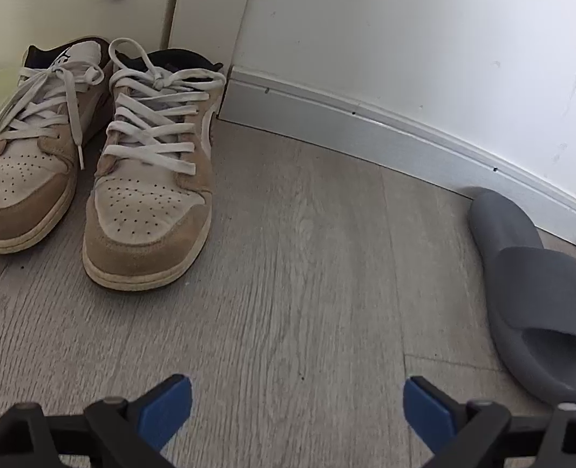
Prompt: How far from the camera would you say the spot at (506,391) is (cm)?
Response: 29 cm.

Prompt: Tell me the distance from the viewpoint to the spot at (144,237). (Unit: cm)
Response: 23 cm.

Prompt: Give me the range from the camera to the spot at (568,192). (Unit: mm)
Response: 441 mm.

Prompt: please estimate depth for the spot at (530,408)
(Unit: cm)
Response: 28 cm.

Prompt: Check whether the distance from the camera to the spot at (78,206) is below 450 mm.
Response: Yes.

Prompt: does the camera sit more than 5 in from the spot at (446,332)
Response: Yes.

